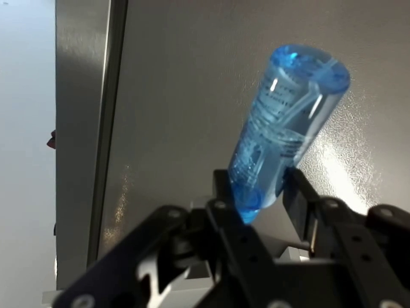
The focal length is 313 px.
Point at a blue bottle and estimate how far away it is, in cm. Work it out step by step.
Location: (279, 124)
Edges: (248, 113), (306, 151)
Apparent size = sqrt((306 - 248)**2 + (151 - 113)**2) = 69 px
Physical size ~ 3.2 cm
Depth = focal length * physical size / apparent size = 313 * 3.2 / 69 = 14.5 cm
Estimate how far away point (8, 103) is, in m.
2.45
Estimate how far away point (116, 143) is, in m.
0.48
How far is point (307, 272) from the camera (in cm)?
9.1
